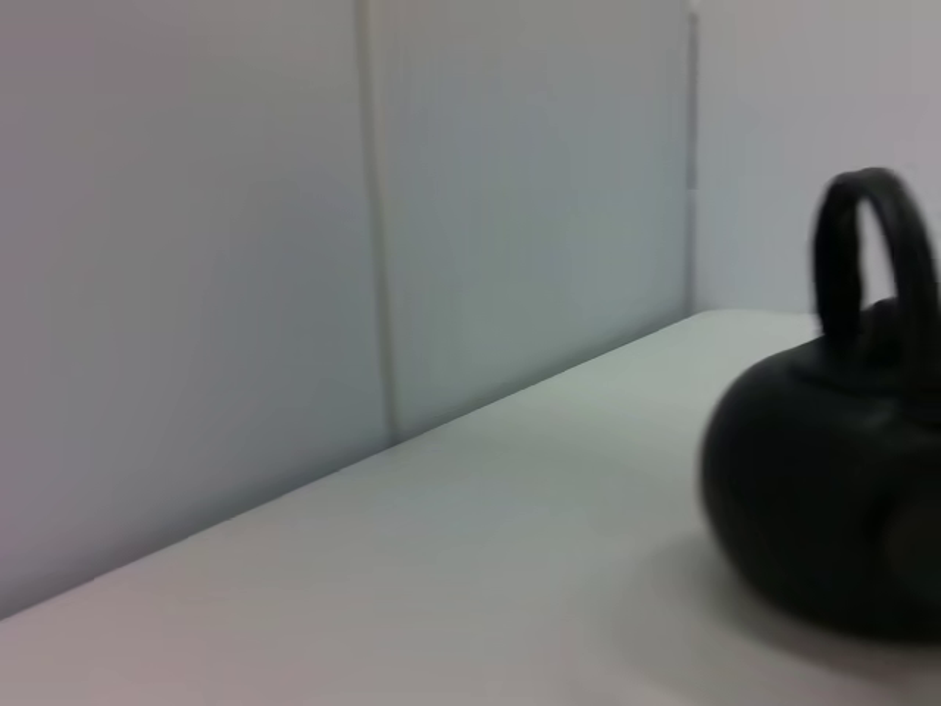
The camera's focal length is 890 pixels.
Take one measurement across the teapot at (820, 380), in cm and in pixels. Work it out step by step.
True size ≈ 15.0 cm
Opposite edges: (820, 203), (820, 624)
Size in the image = 624 − 203 = 421 px
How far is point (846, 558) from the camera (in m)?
0.282
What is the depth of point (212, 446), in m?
0.454
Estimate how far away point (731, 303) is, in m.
0.829
